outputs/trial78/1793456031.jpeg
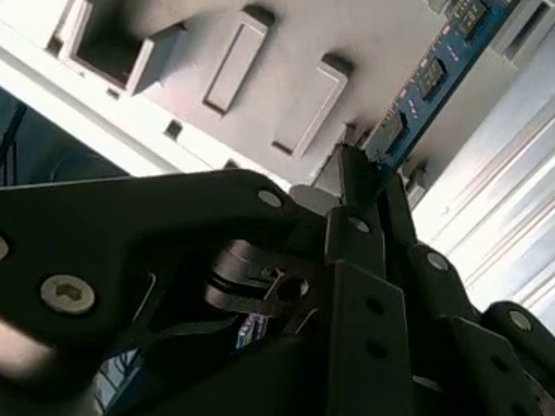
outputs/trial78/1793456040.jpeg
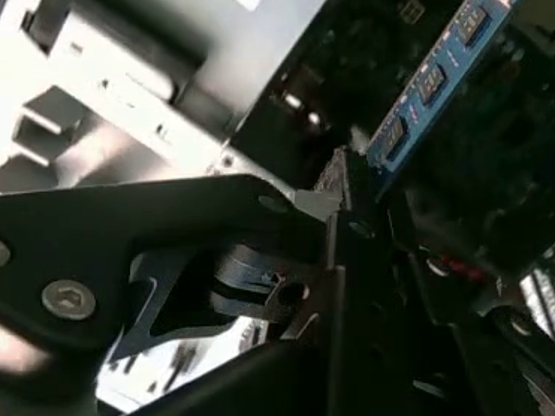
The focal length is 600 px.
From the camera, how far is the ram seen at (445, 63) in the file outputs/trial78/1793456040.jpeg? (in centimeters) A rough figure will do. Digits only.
15

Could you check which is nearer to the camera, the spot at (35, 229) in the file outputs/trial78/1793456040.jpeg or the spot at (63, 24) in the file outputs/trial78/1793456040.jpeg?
spot at (35, 229) in the file outputs/trial78/1793456040.jpeg

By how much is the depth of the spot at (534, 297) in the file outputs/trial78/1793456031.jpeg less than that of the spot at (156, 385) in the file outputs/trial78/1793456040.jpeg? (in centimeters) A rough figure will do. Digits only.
17

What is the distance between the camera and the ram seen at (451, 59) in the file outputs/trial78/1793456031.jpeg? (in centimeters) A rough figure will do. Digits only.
15

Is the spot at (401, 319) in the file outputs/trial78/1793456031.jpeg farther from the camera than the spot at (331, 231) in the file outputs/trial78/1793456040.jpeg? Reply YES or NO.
NO

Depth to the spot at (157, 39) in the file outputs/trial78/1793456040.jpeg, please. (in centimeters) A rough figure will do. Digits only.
22

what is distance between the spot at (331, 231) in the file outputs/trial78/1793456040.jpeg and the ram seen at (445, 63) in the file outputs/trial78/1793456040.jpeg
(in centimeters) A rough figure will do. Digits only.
6

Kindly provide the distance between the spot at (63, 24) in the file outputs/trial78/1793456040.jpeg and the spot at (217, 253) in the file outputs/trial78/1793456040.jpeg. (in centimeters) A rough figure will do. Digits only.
14

